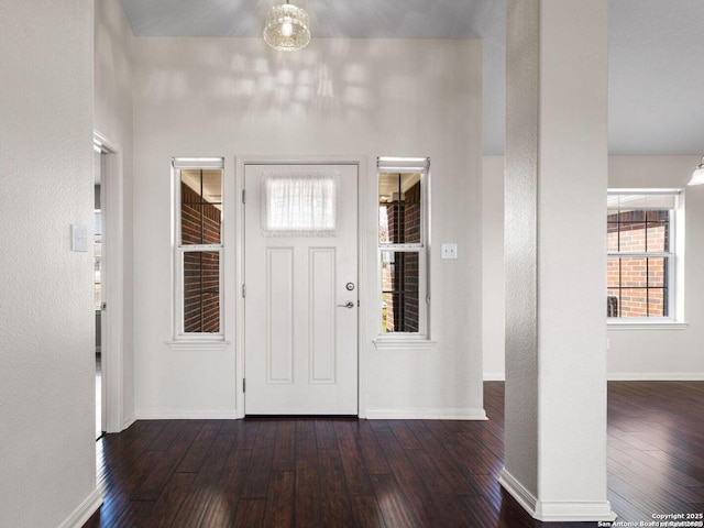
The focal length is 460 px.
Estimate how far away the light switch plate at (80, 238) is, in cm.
213.5
